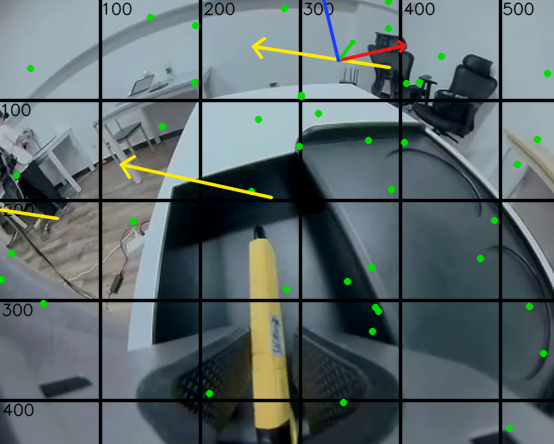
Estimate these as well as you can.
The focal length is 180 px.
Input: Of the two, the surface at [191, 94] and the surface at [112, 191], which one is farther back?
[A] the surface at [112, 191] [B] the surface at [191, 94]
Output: B
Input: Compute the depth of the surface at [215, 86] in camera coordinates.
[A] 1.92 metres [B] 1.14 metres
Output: A
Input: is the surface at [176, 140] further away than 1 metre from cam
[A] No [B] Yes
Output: B
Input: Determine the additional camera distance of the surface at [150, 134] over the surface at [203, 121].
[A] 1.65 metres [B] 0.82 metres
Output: A
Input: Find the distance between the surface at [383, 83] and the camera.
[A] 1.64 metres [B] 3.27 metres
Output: A
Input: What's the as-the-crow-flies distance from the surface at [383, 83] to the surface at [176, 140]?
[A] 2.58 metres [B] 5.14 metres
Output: A
